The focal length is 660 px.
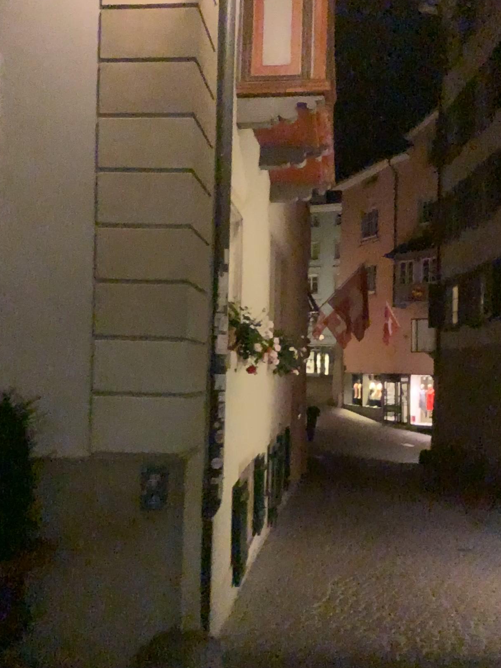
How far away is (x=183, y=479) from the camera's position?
357 cm

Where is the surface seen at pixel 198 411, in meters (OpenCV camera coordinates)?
(-0.29, 0.43, 3.66)

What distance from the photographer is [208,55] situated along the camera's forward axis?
3983 mm

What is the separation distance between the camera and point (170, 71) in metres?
3.72

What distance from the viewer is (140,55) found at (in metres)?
3.76

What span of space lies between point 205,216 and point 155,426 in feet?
3.93

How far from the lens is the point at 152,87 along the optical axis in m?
3.74

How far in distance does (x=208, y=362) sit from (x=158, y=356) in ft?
1.44

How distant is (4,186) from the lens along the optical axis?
12.5 feet

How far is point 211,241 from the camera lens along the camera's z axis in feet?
13.0

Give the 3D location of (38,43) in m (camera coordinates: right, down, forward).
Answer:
(-1.23, -1.68, 3.84)

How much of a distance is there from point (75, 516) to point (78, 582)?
350mm

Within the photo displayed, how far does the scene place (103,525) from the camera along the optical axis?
3.61m

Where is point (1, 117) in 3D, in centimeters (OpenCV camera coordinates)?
(-144, -125, 384)

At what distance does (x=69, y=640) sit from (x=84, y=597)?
0.25m

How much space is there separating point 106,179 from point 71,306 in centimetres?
74

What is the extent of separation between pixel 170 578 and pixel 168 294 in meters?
1.54

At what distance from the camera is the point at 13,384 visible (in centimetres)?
377
